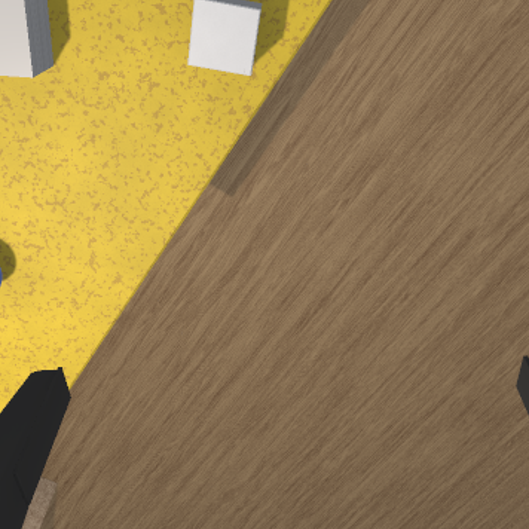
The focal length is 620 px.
**Which way is the block at pixel column 9, row 9 from the fingertips, left or right, and how far?**
My estimate is 6.4 inches left.

**Check whether the end effector's approach axis comes within 0.7 inches of the cube at pixel column 223, row 33. Return a boolean.**
False

**right shift needed to reach pixel column 112, row 130? Return a boolean.**
False

**If I wanted my jaws lined up with pixel column 86, row 112, how far would I slide sideways?**
My estimate is 5.5 inches left.

**Robot self-check: advance 20 inches in gripper direction; still short of the block at pixel column 9, row 9? Return a boolean.**
False

**left or right for pixel column 217, row 23**
I'm going with left.

